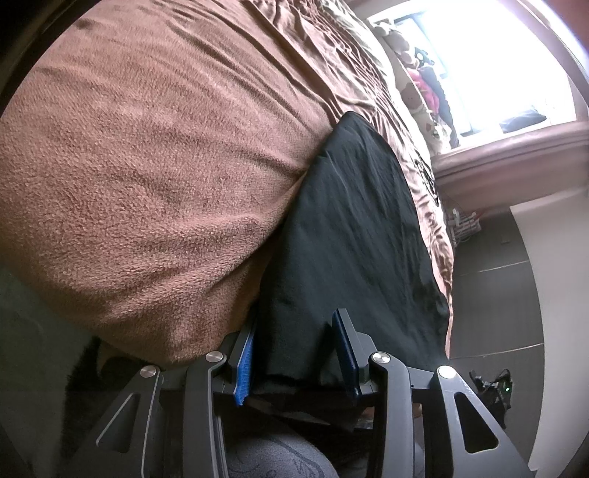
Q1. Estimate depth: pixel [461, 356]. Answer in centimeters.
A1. 114.9 centimeters

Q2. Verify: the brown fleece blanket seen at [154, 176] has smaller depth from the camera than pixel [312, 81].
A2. yep

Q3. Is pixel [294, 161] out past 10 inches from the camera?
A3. nope

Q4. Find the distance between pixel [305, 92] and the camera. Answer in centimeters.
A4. 21.8 centimeters

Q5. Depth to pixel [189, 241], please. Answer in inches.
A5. 3.5 inches

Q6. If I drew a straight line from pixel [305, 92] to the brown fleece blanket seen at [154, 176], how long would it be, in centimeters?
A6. 22.0 centimeters

